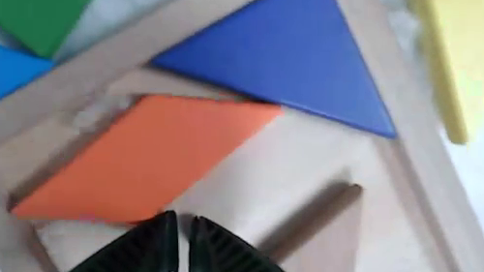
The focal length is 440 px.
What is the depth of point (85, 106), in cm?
11.7
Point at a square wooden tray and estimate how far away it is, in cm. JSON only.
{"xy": [420, 133], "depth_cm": 11.7}
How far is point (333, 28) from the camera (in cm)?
11.0
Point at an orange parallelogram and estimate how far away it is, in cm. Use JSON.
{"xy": [144, 159], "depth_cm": 11.6}
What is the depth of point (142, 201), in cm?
11.8
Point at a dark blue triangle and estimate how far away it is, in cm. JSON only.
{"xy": [289, 52], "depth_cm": 11.1}
